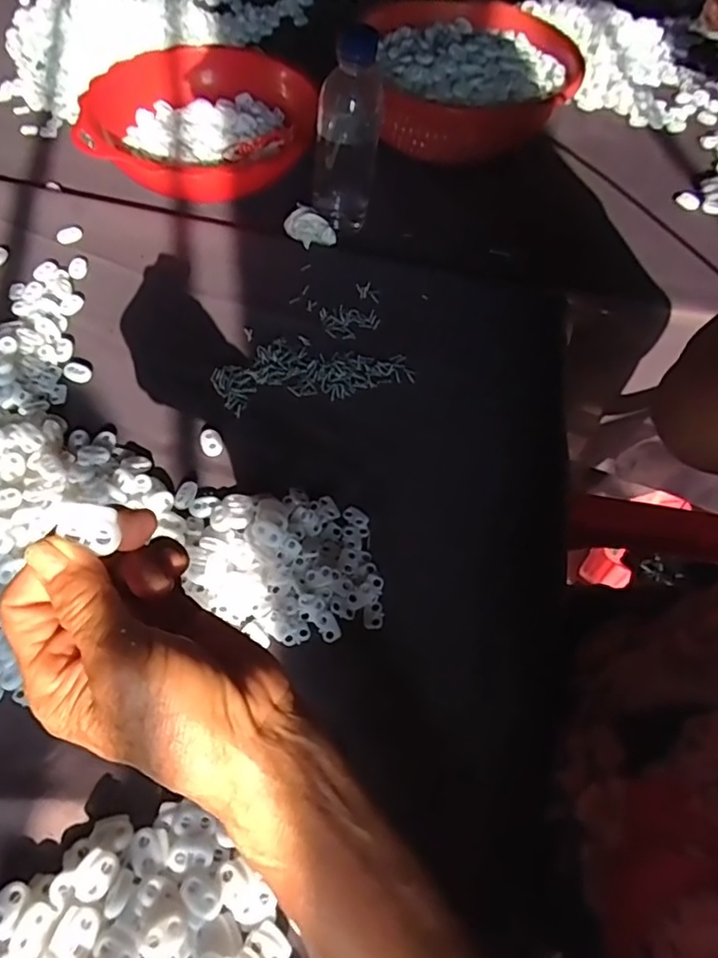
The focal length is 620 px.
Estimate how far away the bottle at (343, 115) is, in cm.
57.4
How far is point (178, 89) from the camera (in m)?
0.62
